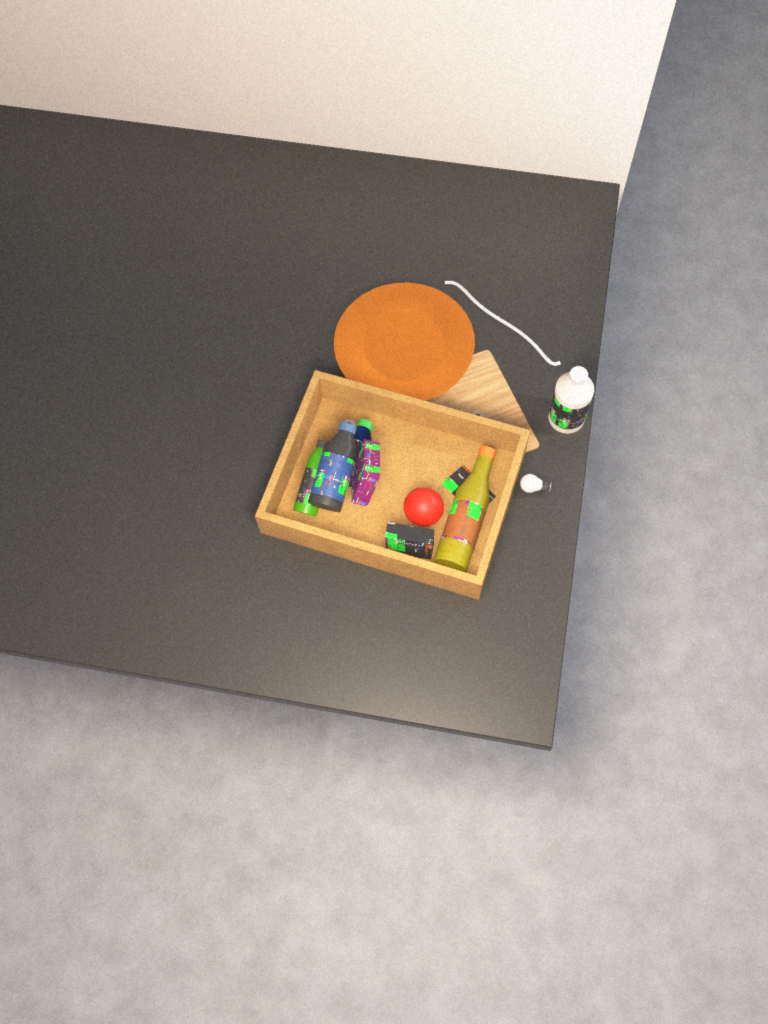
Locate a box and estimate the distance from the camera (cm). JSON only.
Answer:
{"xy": [366, 472], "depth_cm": 174.1}

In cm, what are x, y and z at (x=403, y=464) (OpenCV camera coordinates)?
(3.5, -8.6, 190.2)

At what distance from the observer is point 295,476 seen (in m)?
1.898

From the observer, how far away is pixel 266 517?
1.790 m

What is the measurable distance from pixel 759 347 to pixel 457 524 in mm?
1472

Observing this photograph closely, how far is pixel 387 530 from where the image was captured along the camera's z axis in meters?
1.772

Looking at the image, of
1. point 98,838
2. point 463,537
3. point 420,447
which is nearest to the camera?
point 463,537

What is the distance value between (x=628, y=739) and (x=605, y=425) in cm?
82.3

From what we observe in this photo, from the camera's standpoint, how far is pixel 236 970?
2286 mm

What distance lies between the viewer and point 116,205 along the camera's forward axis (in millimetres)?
2150

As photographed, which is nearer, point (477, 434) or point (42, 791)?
point (477, 434)

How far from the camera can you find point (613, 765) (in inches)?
95.94

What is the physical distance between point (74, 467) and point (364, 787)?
102.0 cm

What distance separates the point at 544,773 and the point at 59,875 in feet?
3.676

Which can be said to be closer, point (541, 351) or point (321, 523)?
point (321, 523)

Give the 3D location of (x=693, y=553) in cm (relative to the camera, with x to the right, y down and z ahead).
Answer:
(77.2, 10.4, 263.5)

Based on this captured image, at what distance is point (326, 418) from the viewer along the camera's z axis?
1943 millimetres

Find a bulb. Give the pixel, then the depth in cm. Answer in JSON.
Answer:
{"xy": [533, 483], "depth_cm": 185.2}

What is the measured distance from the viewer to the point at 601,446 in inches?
108.55
